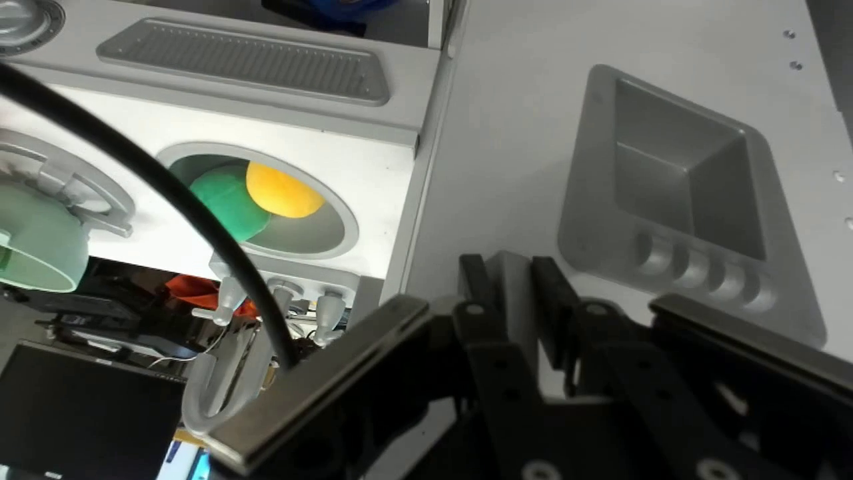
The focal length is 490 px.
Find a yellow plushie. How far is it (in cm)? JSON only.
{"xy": [282, 195], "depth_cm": 38.1}
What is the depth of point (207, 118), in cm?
30.1
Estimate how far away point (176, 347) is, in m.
1.808
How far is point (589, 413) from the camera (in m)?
0.089
